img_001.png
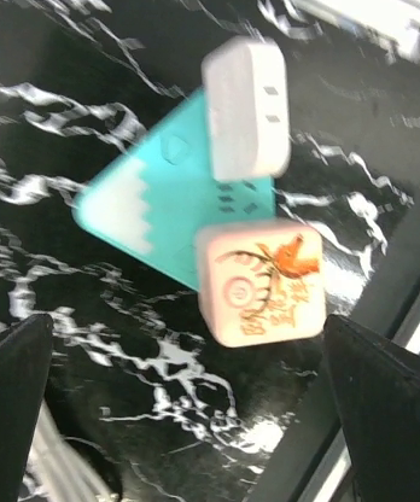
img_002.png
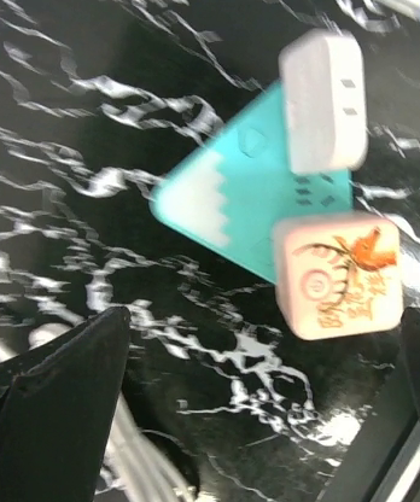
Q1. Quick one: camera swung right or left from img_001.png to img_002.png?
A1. left

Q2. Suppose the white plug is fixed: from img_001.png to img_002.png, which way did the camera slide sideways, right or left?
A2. left

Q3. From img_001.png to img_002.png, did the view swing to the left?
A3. yes

